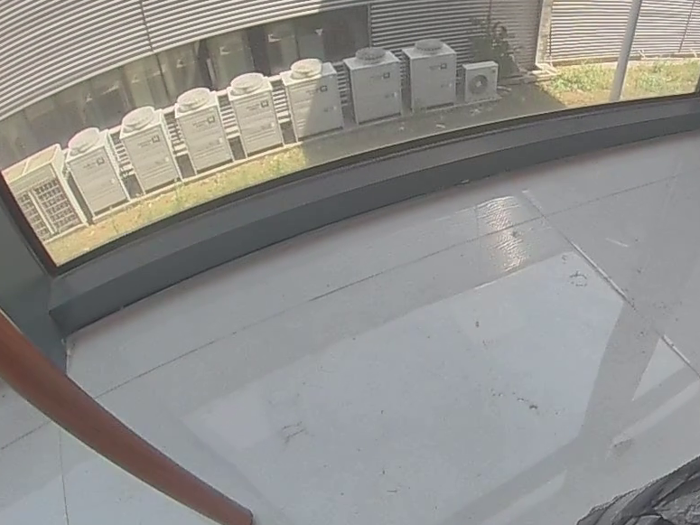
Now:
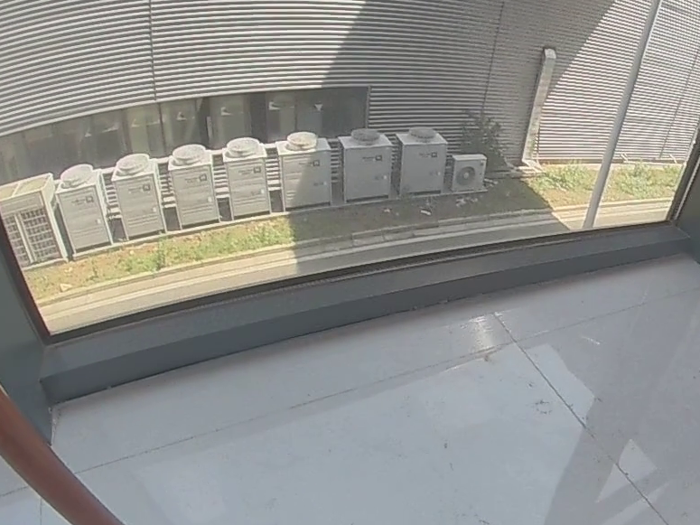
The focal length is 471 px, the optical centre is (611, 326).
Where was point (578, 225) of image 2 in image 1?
[601, 104]
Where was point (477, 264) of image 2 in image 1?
[497, 141]
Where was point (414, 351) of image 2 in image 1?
[437, 235]
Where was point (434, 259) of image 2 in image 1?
[451, 139]
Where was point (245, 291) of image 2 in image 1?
[253, 189]
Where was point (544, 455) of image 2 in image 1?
[583, 330]
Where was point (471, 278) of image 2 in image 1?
[493, 155]
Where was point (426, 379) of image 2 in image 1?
[452, 261]
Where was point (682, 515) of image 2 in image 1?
out of view
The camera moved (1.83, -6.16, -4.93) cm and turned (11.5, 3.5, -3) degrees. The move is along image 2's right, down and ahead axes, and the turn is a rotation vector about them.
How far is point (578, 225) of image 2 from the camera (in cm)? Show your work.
In image 1: (601, 104)
Lens distortion: too large to triangulate
Depth: about 109.2 cm
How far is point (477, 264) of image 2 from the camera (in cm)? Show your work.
In image 1: (497, 141)
Lens distortion: too large to triangulate
Depth: about 92.8 cm
